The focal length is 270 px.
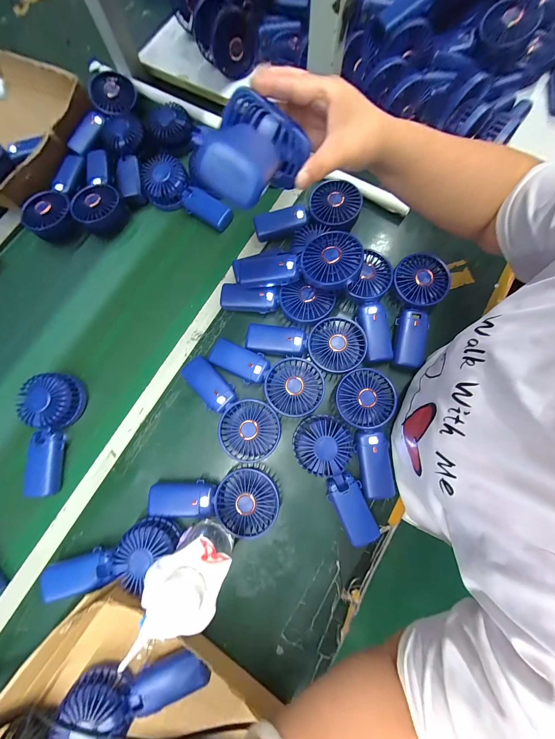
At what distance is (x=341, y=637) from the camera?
1.212 ft

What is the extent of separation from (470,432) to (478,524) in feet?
0.234

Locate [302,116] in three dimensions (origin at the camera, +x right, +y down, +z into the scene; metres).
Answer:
(0.025, -0.252, 0.269)

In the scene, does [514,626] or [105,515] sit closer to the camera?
[514,626]

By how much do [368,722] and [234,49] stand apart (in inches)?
35.36

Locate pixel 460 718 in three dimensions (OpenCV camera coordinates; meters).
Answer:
(0.130, 0.248, 0.192)

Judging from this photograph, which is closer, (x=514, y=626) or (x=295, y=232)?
(x=514, y=626)

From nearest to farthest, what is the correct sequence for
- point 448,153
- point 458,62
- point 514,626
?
1. point 514,626
2. point 448,153
3. point 458,62

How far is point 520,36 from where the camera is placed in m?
0.465

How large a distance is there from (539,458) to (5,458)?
724 millimetres

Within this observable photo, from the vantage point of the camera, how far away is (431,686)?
8.89 inches

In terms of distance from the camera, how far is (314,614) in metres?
0.372

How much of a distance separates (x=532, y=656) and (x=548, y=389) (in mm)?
169

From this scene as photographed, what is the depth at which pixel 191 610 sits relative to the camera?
263mm

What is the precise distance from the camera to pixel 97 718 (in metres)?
0.311

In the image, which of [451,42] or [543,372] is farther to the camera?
[451,42]

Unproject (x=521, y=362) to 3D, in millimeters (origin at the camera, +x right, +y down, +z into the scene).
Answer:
(196, -6, 217)

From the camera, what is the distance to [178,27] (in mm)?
527

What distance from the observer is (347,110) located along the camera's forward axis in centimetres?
24.2

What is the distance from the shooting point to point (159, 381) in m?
0.447

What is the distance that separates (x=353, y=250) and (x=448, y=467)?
0.294 meters

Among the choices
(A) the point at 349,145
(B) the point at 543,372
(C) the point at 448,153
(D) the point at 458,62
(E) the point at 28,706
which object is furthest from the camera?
(D) the point at 458,62

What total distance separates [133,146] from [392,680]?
842 mm
